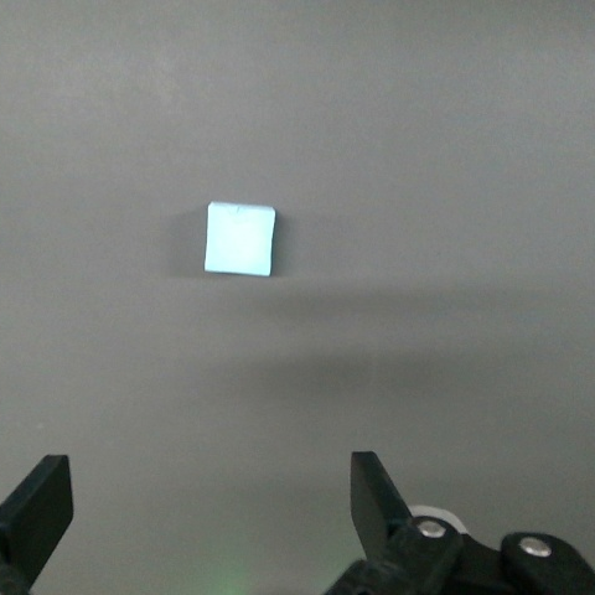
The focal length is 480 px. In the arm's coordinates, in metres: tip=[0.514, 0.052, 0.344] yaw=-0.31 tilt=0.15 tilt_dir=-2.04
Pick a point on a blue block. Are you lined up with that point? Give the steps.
Blue block: at (237, 228)
Spot straight below the gripper: (240, 284)
Error right in the picture: about 0.000 m
Error up in the picture: about 0.063 m
Picture right, in the arm's axes = (cos(yaw), sin(yaw)) = (cos(-0.31), sin(-0.31)) = (0.952, -0.305)
Picture up, in the arm's axes = (-sin(yaw), cos(yaw)) = (0.305, 0.952)
Move = error right * picture right + error up * picture up = 0.000 * (0.952, -0.305) + 0.063 * (0.305, 0.952) = (0.019, 0.060) m
Target = tip + move = (0.514, 0.052) + (0.019, 0.060) = (0.533, 0.112) m
Distance to move = sqrt(0.019^2 + 0.060^2) = 0.063 m
Lined up (within 0.02 m)? 0.063 >= 0.02, so no
